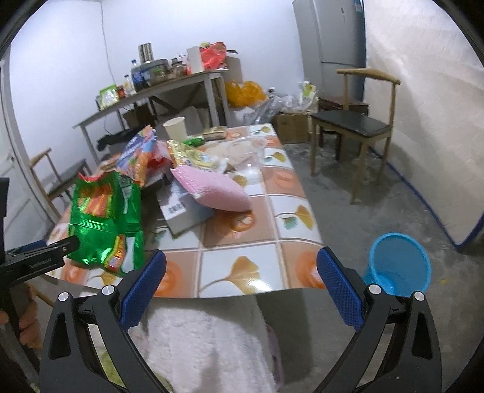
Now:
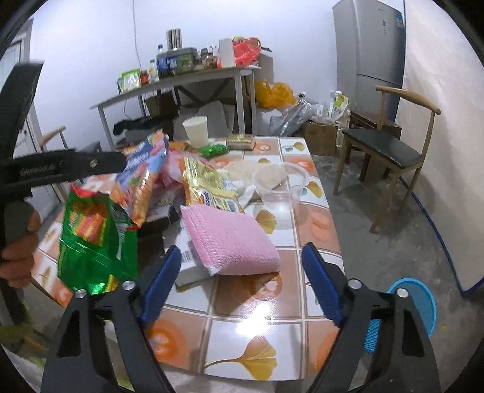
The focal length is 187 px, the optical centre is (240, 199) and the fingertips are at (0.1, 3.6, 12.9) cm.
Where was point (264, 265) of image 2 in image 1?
[236, 201]
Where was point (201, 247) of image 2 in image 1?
[188, 186]
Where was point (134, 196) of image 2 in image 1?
[134, 170]
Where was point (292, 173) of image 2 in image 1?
[258, 147]
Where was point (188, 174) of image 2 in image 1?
[173, 150]
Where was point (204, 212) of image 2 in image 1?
[188, 170]
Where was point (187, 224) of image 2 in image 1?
[176, 177]
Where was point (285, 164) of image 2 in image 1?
[252, 141]
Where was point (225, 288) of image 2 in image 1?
[210, 228]
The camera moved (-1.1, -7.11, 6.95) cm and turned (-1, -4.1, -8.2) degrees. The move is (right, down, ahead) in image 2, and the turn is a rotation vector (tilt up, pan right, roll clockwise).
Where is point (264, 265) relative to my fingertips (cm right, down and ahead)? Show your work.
Match in image 1: (236, 201)
Lens distortion: small
With the camera's turn undone = (236, 201) rotated by (1, 4.1, 8.2) degrees = (249, 198)
Parallax in y = 198 - 265 = -67 px
Pixels from centre = 198 - 199 = -1 px
Depth = (focal length · move down - pixels from centre · move ahead) / parallax = (187 · (-7.11) - (-1) · 6.95) / (-67) = (-1329.57 - (-6.95)) / (-67) = -1322.62 / (-67) = 19.7 cm
Right of the camera ≈ 2.7 cm
Down from the camera ≈ 7.3 cm
Offset = (right, down, depth) - fingertips = (2.7, 7.3, 19.7) - (0.1, 3.6, 12.9) = (2.6, 3.7, 6.8) cm
Between the fingers? no
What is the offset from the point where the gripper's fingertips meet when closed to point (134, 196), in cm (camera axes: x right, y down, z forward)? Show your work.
Match in image 1: (134, 170)
Lens distortion: too large to triangulate
Estimated depth ≈ 20.3 cm
Right of the camera ≈ -12.9 cm
Down from the camera ≈ -0.4 cm
Offset = (right, down, depth) - fingertips = (-12.9, -0.4, 20.3) - (0.1, 3.6, 12.9) = (-13.0, -4.0, 7.4) cm
Between the fingers? no
